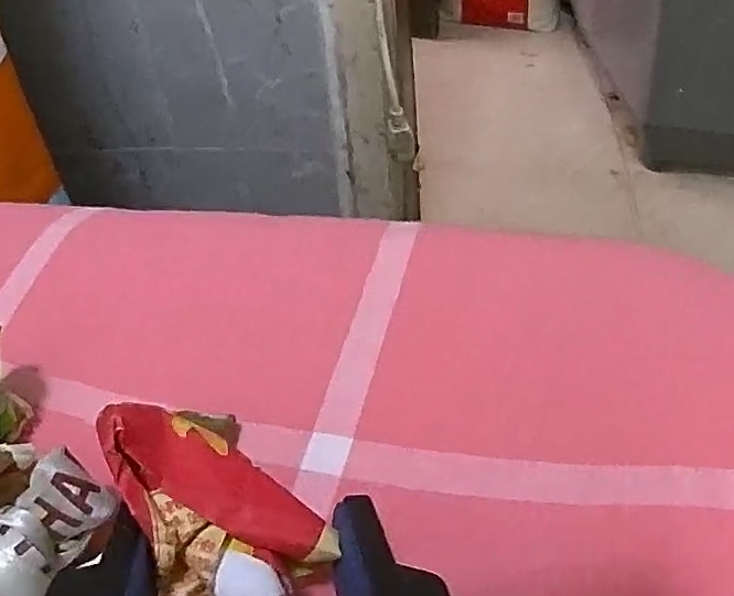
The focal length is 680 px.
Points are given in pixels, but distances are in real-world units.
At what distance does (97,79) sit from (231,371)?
495 mm

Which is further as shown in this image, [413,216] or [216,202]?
[413,216]

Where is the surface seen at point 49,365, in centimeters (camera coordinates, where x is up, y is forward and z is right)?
(-1.7, 15.6, -7.9)

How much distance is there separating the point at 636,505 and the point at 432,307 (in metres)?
0.07

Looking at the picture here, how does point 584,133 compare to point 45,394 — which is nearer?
point 45,394

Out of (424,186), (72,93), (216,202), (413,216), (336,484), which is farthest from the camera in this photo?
(424,186)

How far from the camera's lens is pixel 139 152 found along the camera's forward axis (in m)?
0.61

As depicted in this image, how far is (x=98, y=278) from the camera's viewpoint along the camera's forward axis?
17.5 centimetres

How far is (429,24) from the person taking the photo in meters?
1.27

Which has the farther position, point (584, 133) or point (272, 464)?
point (584, 133)

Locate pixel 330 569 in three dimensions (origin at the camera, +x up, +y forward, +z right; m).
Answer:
(-0.050, 0.118, -0.006)

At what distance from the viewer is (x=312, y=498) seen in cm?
12.9

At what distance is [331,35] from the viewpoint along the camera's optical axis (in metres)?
0.51

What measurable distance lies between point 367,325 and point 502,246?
1.69 inches

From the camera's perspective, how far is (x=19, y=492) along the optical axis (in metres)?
0.11

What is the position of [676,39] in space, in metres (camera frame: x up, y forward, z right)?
(0.338, 0.783, 0.420)

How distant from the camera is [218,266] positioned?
0.579 feet

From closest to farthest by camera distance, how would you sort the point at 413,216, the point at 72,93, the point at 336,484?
1. the point at 336,484
2. the point at 72,93
3. the point at 413,216

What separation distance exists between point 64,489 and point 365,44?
1.582 feet

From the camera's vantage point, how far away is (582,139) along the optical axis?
1.01 metres

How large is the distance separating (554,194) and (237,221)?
802mm

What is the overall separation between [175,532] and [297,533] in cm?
1.9

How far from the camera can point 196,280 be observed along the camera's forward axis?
0.17 m
